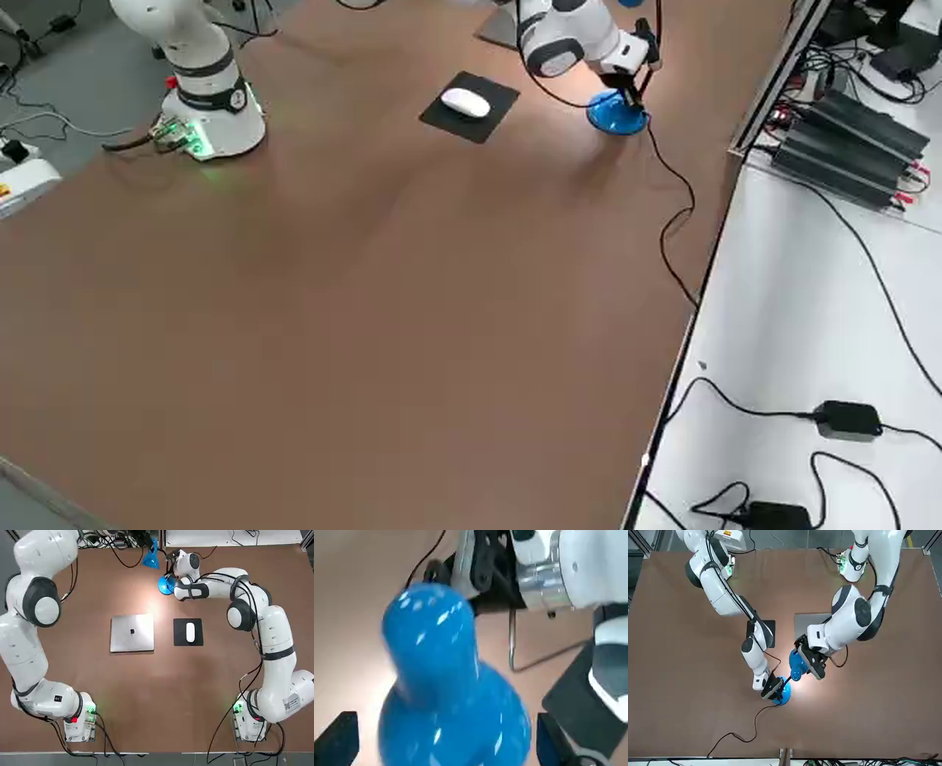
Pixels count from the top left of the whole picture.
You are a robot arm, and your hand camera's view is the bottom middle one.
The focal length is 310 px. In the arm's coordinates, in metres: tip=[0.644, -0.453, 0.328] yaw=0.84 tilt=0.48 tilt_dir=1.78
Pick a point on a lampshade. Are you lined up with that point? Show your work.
Lampshade: at (449, 701)
Spot straight below the gripper: (449, 716)
Offset right in the picture ≈ -0.002 m
Offset up in the picture ≈ 0.008 m
Picture right, in the arm's axes = (cos(yaw), sin(yaw)) = (cos(0.84), sin(0.84)) = (0.667, 0.745)
Picture up, in the arm's axes = (-sin(yaw), cos(yaw)) = (-0.745, 0.667)
Move = offset right × picture right + offset up × picture up = -0.002 × (0.667, 0.745) + 0.008 × (-0.745, 0.667) = (-0.007, 0.004) m
New position = tip + move = (0.644, -0.453) + (-0.007, 0.004) = (0.637, -0.449) m
Length of the move = √((-0.007)² + 0.004²) = 0.008 m
Lined up (within 0.02 m)? 0.008 < 0.02, so yes
